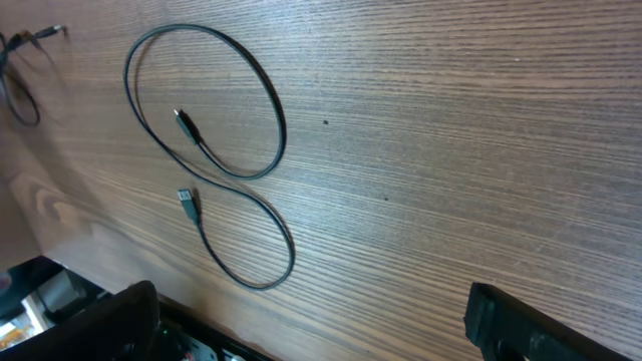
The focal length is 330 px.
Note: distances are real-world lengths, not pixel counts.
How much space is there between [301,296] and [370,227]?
13.2 cm

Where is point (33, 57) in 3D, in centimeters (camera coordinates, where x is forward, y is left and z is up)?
(43.9, 38.7, 16.6)

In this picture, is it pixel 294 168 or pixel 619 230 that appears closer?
pixel 619 230

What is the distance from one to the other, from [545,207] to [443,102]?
0.088 meters

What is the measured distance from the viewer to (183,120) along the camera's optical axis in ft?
1.062

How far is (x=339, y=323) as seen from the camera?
1.092 ft

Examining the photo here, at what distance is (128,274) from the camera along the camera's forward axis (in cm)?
56.4

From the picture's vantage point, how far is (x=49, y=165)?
55.4 cm

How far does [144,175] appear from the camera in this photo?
1.352ft

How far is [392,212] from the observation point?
0.823 feet

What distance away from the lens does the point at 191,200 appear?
36.8cm

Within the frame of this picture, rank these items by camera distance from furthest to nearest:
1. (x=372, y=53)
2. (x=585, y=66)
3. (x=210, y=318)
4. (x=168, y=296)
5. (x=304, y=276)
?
(x=168, y=296)
(x=210, y=318)
(x=304, y=276)
(x=372, y=53)
(x=585, y=66)

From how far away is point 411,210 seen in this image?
0.242m

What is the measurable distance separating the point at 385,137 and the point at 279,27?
11.3 centimetres

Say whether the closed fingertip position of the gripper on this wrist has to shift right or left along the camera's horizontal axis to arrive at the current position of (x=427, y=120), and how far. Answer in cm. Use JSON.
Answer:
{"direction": "right", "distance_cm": 7.2}

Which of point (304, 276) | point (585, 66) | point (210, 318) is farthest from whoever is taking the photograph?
point (210, 318)

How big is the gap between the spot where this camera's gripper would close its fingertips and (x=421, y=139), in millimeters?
155

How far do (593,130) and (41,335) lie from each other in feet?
0.767

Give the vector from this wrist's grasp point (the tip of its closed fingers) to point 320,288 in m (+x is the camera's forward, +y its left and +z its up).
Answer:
(0.231, -0.003, -0.074)

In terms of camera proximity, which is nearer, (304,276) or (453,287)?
(453,287)

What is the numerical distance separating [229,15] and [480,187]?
0.227 metres

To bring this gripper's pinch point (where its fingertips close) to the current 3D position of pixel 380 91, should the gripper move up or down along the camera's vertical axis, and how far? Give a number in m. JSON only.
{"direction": "up", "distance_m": 0.094}

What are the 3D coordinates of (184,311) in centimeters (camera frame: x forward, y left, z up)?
(50.9, 21.1, -20.8)

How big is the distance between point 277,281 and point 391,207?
17.0cm

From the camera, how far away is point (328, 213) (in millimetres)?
283

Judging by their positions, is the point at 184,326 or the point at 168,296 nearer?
the point at 184,326

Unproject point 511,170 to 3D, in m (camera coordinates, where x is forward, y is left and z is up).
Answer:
(0.198, -0.118, 0.005)
